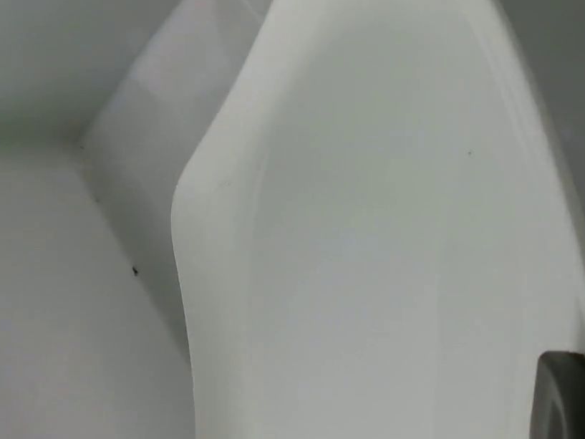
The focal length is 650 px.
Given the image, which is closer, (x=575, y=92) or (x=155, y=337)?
(x=575, y=92)

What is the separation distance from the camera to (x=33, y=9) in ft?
1.105

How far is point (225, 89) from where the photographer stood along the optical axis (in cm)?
36.4

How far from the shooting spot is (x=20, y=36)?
1.134ft

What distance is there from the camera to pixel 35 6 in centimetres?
33.6

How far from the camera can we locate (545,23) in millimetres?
261

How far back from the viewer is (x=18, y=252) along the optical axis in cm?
36.7

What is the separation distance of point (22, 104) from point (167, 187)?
9.0 cm

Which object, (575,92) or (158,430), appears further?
(158,430)

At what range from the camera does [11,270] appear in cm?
35.8

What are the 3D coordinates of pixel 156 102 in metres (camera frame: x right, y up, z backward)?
(-0.080, 0.070, -0.396)

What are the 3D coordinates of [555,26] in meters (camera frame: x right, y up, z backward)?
(0.108, 0.079, -0.259)

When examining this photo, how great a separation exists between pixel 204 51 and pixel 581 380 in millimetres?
314

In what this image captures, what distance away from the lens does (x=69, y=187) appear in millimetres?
420

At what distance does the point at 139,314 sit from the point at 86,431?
8.0 cm

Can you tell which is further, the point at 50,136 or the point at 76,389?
the point at 50,136

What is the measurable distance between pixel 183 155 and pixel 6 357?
0.459 ft
